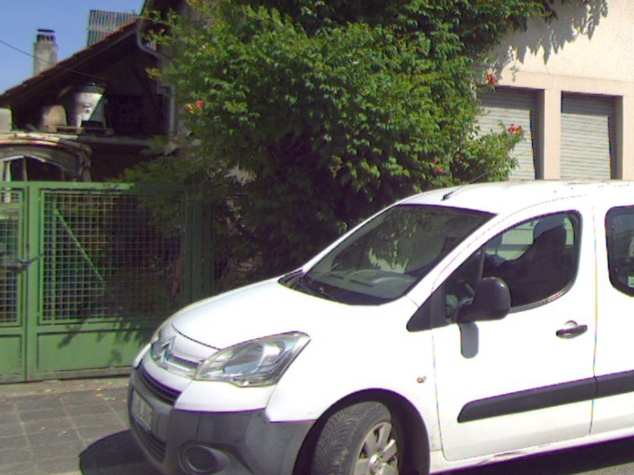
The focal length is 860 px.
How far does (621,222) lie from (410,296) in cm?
147

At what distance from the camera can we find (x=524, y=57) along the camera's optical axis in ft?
28.3

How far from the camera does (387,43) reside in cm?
808

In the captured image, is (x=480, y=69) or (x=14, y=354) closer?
(x=14, y=354)

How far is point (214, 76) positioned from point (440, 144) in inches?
94.0

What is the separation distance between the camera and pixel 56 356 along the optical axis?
25.2 feet

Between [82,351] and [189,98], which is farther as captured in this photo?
[82,351]

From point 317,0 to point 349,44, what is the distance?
20.2 inches

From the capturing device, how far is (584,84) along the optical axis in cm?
882

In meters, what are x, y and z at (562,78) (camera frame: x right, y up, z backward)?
(2.59, 1.63, -8.76)

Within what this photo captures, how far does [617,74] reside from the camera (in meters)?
8.93

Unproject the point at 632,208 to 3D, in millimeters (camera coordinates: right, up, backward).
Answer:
(1923, 163, -5002)

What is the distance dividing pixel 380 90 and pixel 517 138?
6.94 ft

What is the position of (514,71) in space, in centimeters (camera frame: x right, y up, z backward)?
(202, 165, -858)

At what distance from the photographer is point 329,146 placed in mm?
7188

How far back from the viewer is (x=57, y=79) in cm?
1993

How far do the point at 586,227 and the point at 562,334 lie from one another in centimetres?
66

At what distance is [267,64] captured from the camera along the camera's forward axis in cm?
703

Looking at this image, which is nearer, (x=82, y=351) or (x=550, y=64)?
(x=82, y=351)

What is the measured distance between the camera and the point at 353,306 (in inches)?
177

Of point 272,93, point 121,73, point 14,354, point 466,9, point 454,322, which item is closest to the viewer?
point 454,322

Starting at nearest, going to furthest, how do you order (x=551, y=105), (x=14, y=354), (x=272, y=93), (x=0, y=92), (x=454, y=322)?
(x=454, y=322) → (x=272, y=93) → (x=14, y=354) → (x=551, y=105) → (x=0, y=92)

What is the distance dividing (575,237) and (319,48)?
2.90 meters
